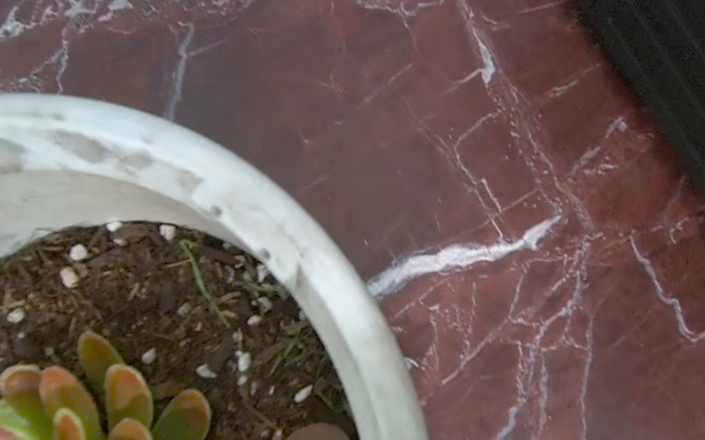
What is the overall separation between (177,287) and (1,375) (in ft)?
0.137

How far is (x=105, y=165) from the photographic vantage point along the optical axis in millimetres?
106

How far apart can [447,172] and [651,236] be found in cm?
10.7

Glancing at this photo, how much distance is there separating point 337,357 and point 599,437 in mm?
184

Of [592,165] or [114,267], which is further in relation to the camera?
[592,165]

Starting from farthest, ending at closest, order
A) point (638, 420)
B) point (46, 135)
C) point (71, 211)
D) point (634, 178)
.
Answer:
point (634, 178) → point (638, 420) → point (71, 211) → point (46, 135)

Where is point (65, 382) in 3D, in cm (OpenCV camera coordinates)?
(-6.5, 3.6, 12.2)

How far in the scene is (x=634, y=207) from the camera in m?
0.232

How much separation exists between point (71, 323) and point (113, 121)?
0.061 metres

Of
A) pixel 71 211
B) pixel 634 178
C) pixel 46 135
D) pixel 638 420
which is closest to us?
pixel 46 135

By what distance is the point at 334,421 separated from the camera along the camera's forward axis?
0.399ft

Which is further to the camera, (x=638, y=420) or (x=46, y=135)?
(x=638, y=420)

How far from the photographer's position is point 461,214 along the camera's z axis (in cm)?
23.9

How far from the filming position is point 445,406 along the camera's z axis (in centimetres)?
22.2

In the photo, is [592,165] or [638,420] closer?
[638,420]

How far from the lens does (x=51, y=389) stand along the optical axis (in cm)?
12.1

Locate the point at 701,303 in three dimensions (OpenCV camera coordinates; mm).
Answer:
(172, 38, 220)

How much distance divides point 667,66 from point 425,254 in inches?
5.27

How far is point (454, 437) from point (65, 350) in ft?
0.521

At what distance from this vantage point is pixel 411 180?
0.804 ft

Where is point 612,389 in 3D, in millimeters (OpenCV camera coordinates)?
(123, 75, 216)

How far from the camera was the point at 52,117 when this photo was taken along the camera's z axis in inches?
4.05

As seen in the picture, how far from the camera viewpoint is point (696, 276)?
222 mm
